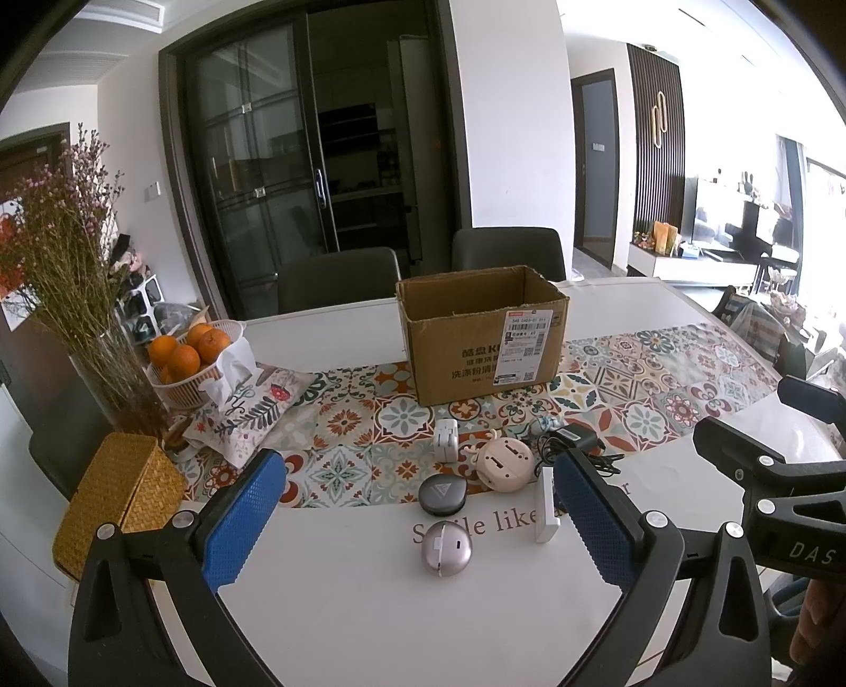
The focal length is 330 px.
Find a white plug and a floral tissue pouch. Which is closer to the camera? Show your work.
White plug: at (446, 441), depth ≈ 38.7 cm
Floral tissue pouch: at (248, 412), depth ≈ 44.1 cm
Depths: 38.7 < 44.1
Closer: white plug
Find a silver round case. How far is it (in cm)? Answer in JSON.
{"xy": [446, 548], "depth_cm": 28.6}
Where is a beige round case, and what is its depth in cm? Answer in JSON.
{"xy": [502, 464], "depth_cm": 36.0}
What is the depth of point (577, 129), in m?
2.794
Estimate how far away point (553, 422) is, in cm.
42.2
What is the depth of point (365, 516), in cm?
35.6
